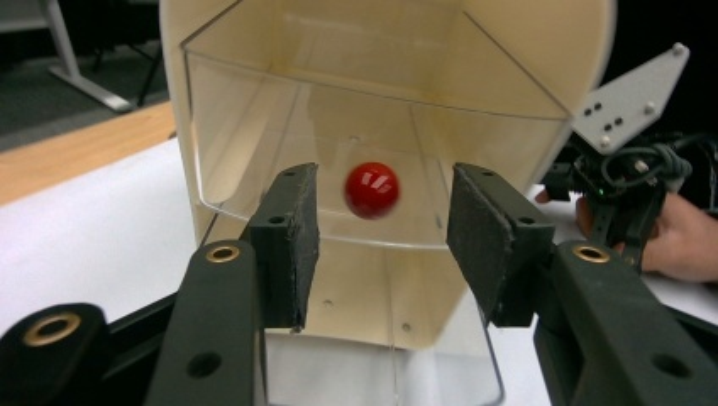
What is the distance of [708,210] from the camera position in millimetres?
301

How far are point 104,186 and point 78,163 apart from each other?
73mm

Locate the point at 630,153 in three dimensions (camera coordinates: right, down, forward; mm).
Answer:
(180, -32, 239)

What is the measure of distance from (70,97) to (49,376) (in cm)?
210.4

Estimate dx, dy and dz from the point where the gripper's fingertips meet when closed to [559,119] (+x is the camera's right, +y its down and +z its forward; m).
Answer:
(0.060, -0.036, 0.014)

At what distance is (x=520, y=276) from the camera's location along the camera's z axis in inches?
3.15

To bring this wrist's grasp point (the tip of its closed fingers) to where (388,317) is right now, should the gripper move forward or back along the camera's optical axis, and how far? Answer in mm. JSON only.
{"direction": "forward", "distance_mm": 109}

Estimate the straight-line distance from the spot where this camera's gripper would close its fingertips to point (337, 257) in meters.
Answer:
0.145

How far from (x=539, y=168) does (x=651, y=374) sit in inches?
3.80

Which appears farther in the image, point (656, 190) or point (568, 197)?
point (568, 197)

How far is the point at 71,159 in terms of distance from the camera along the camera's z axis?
1.099 feet

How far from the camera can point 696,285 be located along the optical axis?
12.95 inches

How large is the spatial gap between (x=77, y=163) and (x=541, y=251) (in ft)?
1.286

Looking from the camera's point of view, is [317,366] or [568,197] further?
[568,197]

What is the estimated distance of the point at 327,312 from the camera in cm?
21.4

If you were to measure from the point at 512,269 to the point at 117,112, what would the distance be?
76.08 inches

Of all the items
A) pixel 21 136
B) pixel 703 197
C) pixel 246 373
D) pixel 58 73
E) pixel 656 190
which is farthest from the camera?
pixel 58 73

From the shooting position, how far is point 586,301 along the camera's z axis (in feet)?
0.198

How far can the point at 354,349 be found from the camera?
8.70 inches

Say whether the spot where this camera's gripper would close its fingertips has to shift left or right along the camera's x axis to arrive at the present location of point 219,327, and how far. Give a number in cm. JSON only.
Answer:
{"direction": "left", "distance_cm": 3.2}

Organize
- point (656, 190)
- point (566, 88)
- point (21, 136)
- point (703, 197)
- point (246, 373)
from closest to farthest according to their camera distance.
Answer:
point (246, 373) → point (566, 88) → point (656, 190) → point (703, 197) → point (21, 136)

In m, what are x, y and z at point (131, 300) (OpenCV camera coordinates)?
(-0.136, 0.059, 0.219)

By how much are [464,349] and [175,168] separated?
0.909 ft

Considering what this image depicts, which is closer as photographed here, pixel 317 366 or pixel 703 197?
pixel 317 366

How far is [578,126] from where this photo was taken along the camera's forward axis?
262 mm

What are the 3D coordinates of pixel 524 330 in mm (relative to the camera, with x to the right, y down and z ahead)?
(117, 90, 255)

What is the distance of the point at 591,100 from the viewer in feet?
0.864
